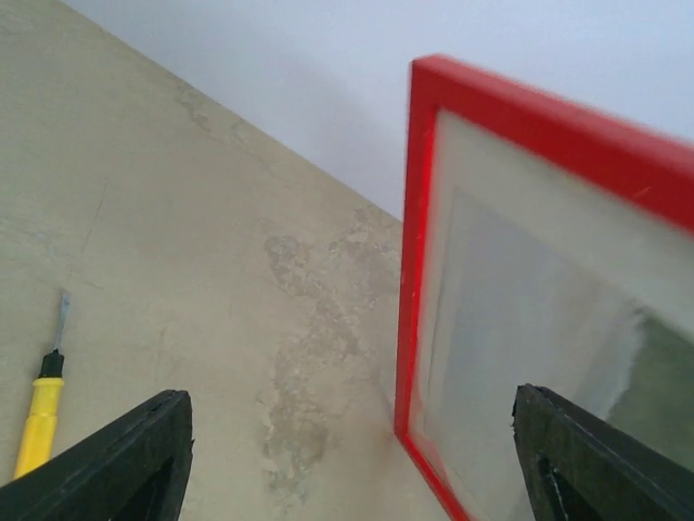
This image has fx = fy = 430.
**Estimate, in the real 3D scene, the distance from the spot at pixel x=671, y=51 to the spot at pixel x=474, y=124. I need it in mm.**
Close to 396 millimeters.

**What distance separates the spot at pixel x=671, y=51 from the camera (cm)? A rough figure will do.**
Depth: 46 centimeters.

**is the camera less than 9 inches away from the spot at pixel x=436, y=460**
no

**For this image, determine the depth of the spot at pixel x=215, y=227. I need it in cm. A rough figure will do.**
It's roughly 47 centimeters from the lens.

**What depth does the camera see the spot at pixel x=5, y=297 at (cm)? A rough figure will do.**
The spot at pixel x=5, y=297 sits about 32 centimeters away.

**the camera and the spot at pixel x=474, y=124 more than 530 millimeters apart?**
no

